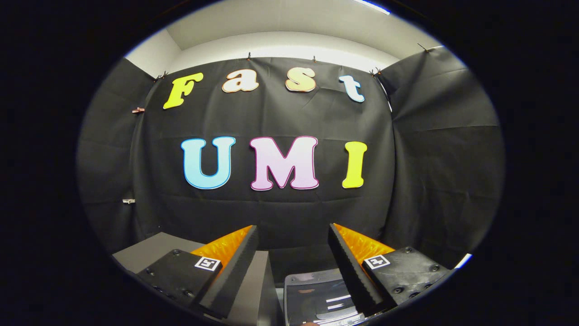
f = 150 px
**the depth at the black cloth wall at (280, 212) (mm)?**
773 millimeters.

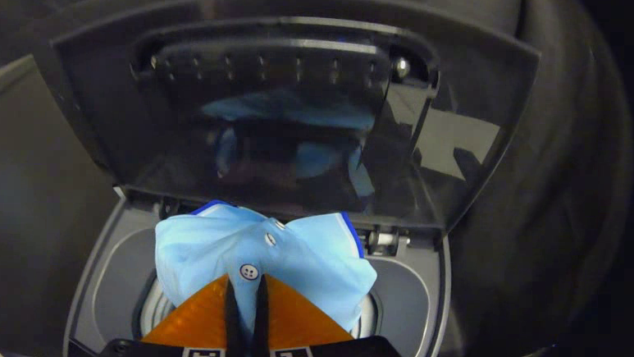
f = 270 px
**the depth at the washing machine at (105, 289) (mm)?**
188 millimeters.

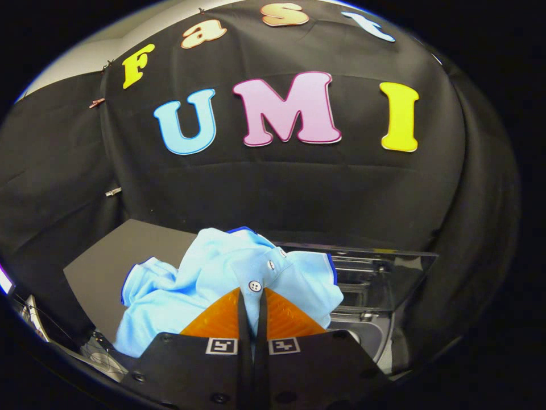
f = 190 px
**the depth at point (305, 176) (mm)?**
705 millimeters.

